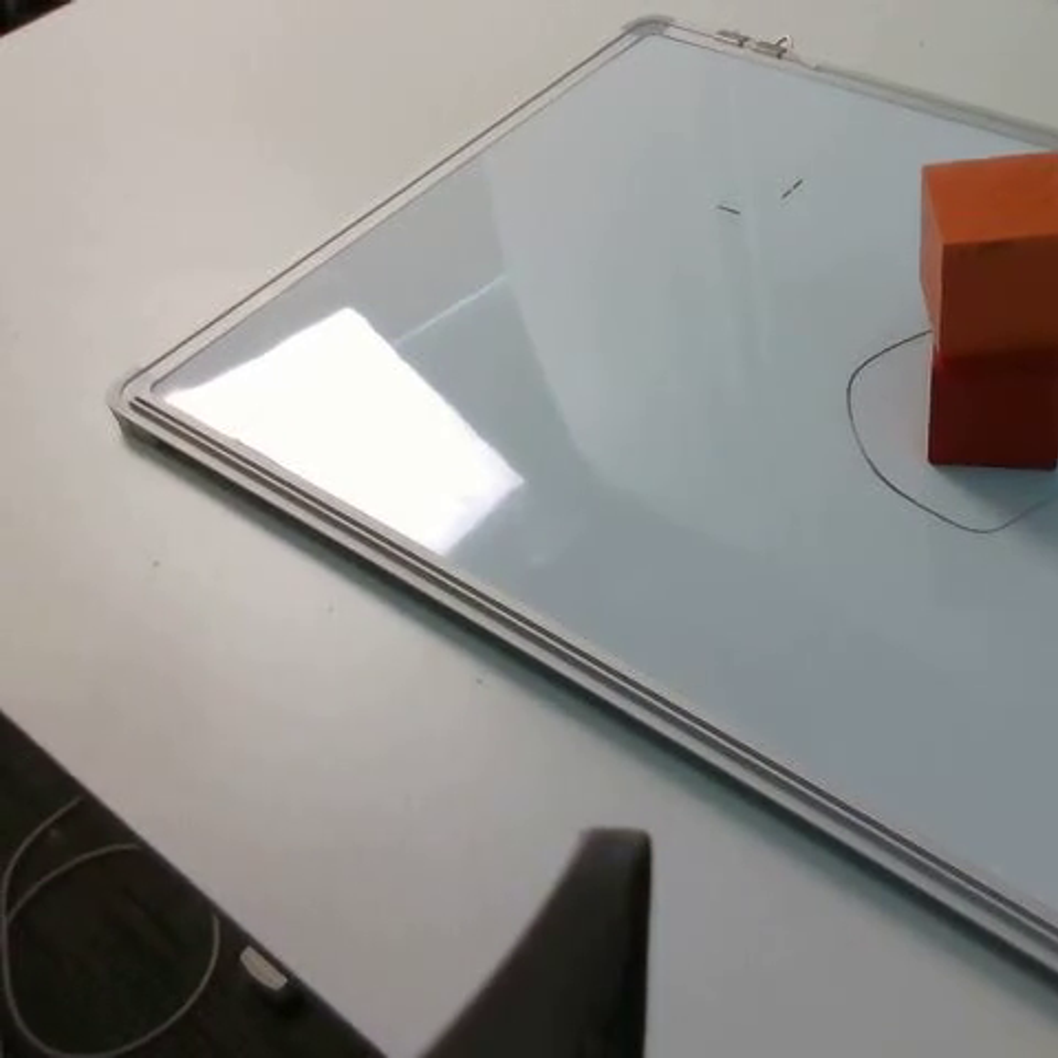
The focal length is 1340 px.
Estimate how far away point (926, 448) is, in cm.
53.4
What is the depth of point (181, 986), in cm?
127.7
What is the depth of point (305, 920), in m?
0.427
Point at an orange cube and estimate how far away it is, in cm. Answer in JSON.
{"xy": [1006, 245], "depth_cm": 45.3}
